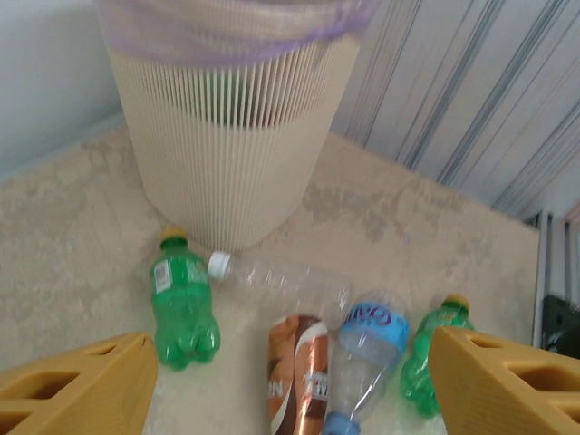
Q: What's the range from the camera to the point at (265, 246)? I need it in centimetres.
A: I'd say 48.5 centimetres.
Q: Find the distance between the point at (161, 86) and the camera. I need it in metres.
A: I'd estimate 0.316 metres.
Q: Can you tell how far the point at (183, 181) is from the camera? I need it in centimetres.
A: Somewhere near 39.8 centimetres.
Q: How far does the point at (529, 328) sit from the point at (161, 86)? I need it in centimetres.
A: About 53.0 centimetres.
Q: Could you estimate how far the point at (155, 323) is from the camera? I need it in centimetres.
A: 38.4 centimetres or so.
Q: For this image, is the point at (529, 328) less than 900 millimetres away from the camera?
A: Yes
